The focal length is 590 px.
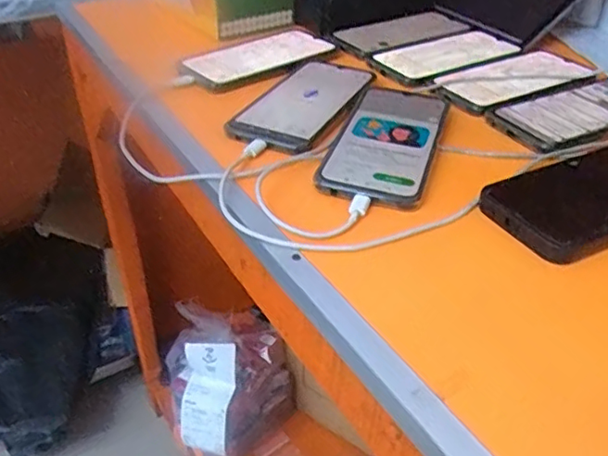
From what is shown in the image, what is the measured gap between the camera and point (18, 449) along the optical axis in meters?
1.114

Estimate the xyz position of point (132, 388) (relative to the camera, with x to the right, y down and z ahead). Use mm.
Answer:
(-374, 349, 1275)

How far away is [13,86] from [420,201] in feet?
2.814

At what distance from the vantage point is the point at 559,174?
0.431 m

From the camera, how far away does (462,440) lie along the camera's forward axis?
0.887 ft

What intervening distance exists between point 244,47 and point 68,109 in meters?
0.707

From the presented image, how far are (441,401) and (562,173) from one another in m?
0.227

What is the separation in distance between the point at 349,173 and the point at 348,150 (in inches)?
1.17

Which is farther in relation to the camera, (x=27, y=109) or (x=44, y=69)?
(x=27, y=109)

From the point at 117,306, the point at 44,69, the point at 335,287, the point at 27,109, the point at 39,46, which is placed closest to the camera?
the point at 335,287

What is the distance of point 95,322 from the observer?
128.5cm

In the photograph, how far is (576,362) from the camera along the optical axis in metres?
0.308

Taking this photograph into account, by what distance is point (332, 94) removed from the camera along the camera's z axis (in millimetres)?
552

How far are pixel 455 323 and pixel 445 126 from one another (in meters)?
0.220

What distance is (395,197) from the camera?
41.9cm

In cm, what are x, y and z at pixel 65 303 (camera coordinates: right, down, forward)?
(-52.2, 16.5, 128.2)

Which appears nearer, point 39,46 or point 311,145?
point 311,145

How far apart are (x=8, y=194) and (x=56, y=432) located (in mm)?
590

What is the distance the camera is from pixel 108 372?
125.6 centimetres

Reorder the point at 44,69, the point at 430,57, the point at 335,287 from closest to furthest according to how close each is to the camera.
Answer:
the point at 335,287, the point at 430,57, the point at 44,69

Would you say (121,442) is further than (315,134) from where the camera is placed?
Yes

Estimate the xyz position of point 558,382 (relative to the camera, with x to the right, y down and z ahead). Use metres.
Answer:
(0.130, 0.079, 0.299)

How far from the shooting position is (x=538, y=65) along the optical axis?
1.965 ft
